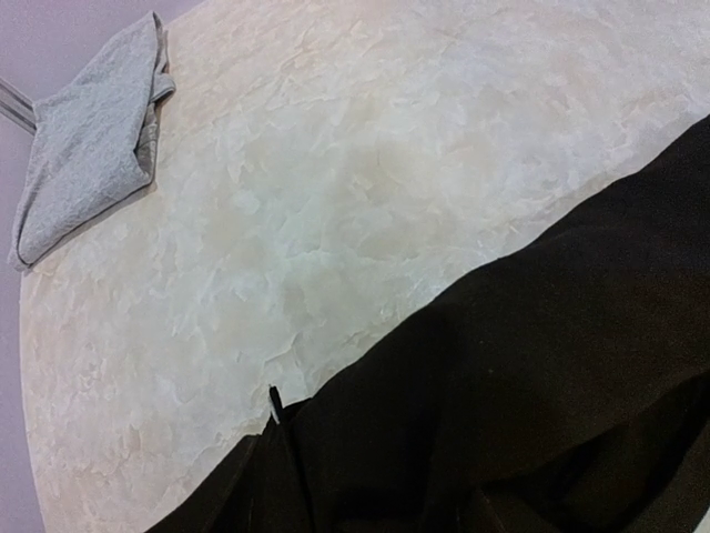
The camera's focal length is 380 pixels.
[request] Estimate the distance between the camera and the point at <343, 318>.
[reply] 20.3 centimetres.
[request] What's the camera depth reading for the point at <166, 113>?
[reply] 30.8 centimetres.
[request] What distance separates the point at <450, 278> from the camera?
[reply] 19.4 centimetres.
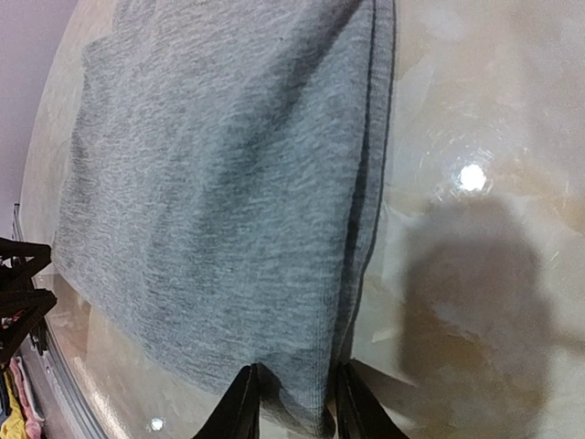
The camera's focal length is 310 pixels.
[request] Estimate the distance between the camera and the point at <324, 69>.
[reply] 8.7 centimetres.
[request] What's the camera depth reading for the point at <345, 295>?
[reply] 9.0 centimetres.
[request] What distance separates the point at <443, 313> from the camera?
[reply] 8.1 centimetres.
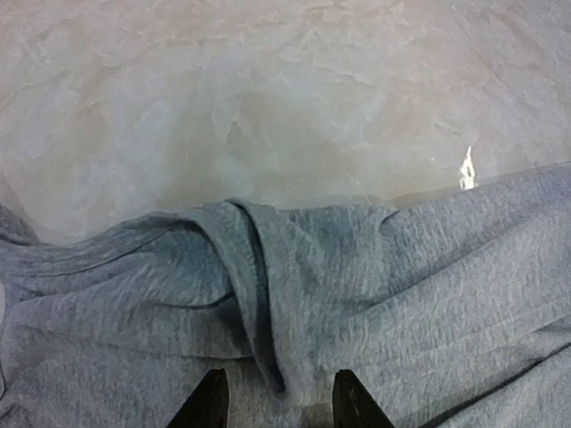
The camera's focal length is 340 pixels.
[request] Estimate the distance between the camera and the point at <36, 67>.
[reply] 17.4 centimetres.
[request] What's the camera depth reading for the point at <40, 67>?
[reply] 17.5 centimetres.
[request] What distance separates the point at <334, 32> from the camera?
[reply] 19.1 centimetres.
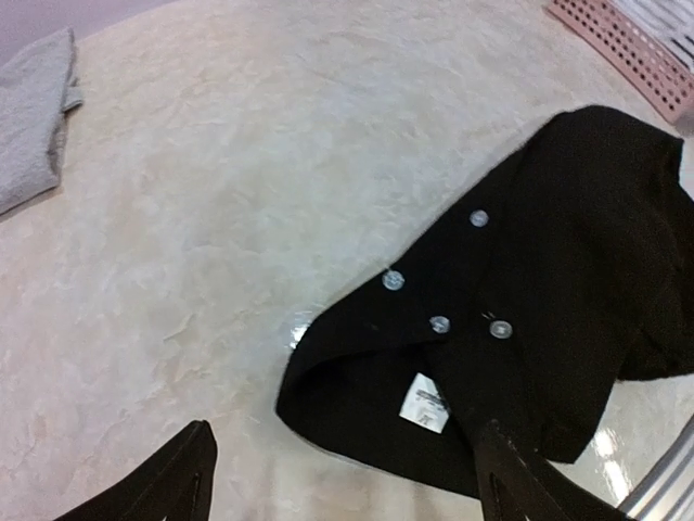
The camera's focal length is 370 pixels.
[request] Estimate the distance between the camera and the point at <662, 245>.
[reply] 19.2 centimetres.
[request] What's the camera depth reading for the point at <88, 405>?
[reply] 19.2 centimetres.
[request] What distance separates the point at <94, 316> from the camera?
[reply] 21.7 centimetres.
